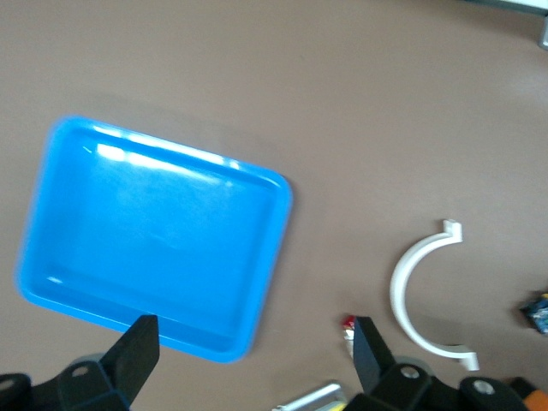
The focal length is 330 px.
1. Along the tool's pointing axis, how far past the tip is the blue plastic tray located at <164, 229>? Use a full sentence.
The blue plastic tray located at <164, 229> lies ahead of the gripper tips, along the gripper axis, by 30.0 cm.
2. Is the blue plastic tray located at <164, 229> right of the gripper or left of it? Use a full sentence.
Relative to the gripper, the blue plastic tray located at <164, 229> is on the left.
